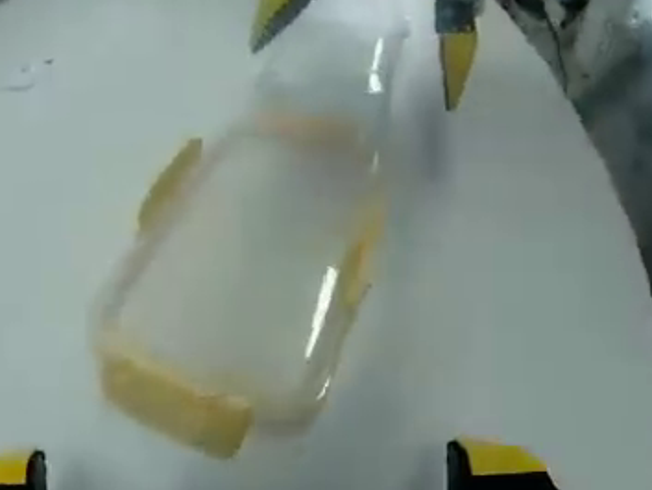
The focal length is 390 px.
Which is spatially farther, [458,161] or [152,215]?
[458,161]

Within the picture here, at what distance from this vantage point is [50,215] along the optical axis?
0.19 metres

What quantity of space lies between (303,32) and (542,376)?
15.33 inches

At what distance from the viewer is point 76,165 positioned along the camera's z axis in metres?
0.22

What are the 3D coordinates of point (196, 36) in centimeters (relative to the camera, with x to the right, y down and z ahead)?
(-12.8, -22.9, 36.5)

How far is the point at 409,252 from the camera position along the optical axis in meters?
0.21

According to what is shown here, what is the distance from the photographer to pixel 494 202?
0.25 meters

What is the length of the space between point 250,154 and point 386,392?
16.4 cm

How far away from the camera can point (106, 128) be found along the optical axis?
0.25m

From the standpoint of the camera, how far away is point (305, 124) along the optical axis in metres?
0.27

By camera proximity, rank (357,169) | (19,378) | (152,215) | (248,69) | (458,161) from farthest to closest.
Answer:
(248,69) > (458,161) > (357,169) > (152,215) > (19,378)

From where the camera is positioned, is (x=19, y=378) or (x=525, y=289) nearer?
(x=19, y=378)

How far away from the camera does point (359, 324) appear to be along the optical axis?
17.8 cm

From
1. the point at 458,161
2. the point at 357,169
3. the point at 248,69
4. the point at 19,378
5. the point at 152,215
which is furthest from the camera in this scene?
the point at 248,69

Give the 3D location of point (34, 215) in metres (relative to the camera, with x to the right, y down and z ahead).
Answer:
(-0.177, -0.021, 0.192)

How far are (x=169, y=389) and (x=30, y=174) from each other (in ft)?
0.63

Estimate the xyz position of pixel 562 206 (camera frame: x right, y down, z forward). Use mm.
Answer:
(183, -31, 260)

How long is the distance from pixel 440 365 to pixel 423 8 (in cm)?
56.5

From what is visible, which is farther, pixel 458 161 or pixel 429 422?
pixel 458 161

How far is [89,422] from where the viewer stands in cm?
13.0

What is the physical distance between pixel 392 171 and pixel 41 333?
22.4 cm

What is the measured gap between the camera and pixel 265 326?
17.1cm

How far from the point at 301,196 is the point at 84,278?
128mm
